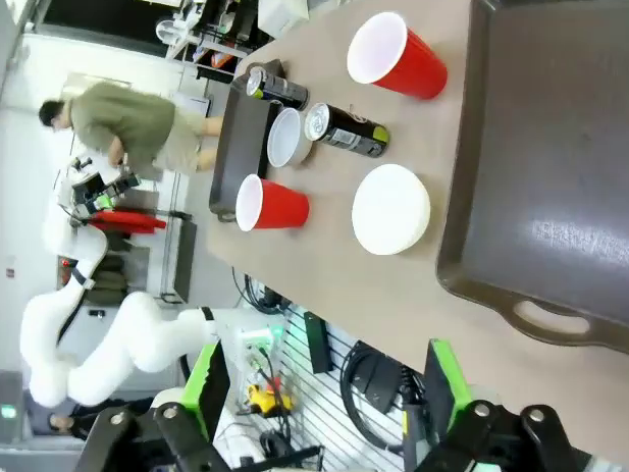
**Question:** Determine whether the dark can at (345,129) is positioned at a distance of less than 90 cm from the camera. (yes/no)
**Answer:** Yes.

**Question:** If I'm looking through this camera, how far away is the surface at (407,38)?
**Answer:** 35.9 cm.

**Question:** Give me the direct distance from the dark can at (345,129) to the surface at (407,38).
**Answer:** 14.5 cm.

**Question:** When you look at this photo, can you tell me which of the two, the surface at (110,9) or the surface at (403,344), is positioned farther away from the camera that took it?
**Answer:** The surface at (110,9).

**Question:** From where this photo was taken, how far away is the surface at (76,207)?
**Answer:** 73.6 cm.

